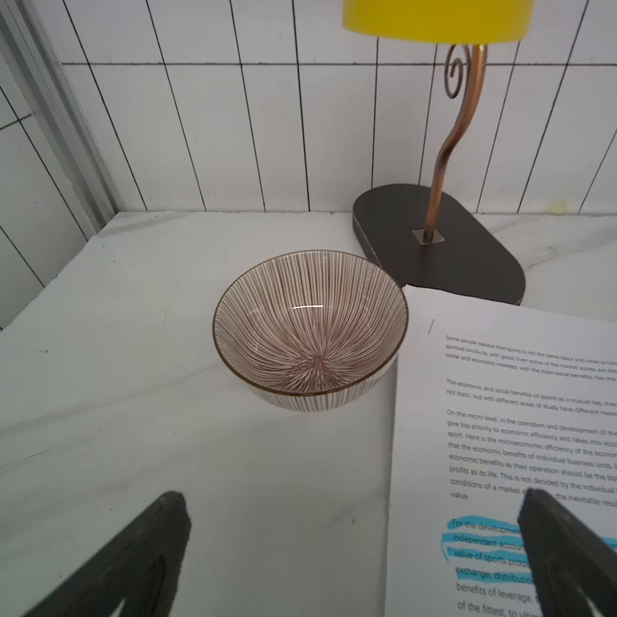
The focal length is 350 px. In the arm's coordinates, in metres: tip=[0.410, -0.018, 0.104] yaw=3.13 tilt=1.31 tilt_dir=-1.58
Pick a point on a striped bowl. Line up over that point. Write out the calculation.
Striped bowl: at (310, 330)
Going straight down, the gripper lands at: (343, 590)
Error right in the image ≈ -0.023 m
Error up in the image ≈ 0.133 m
Image right, in the arm's axes = (cos(yaw), sin(yaw)) = (cos(3.13), sin(3.13)) = (-1.000, 0.012)
Image up, in the arm's axes = (-sin(yaw), cos(yaw)) = (-0.012, -1.000)
Move = error right * image right + error up * image up = -0.023 * (-1.000, 0.012) + 0.133 * (-0.012, -1.000) = (0.021, -0.133) m
Target = tip + move = (0.410, -0.018) + (0.021, -0.133) = (0.431, -0.151) m
Distance to move = sqrt(0.021^2 + (-0.133)^2) = 0.135 m
Lined up before moving (within 0.02 m)? 0.135 >= 0.02, so no
